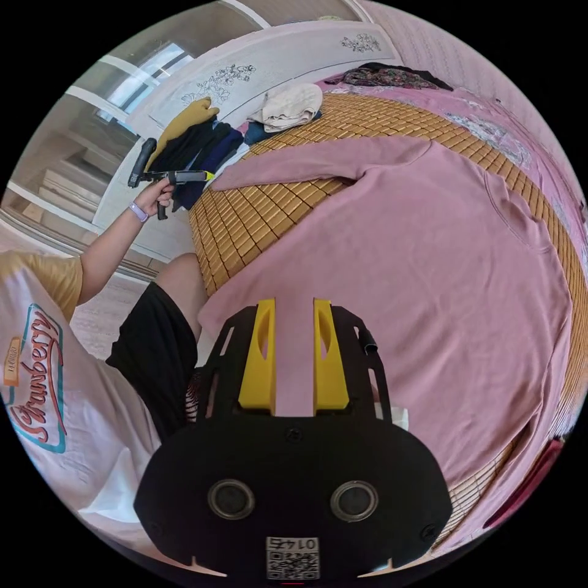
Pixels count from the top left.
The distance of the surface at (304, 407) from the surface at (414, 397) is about 137mm.
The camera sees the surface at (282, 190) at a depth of 309mm.
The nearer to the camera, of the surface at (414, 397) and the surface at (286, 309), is the surface at (414, 397).
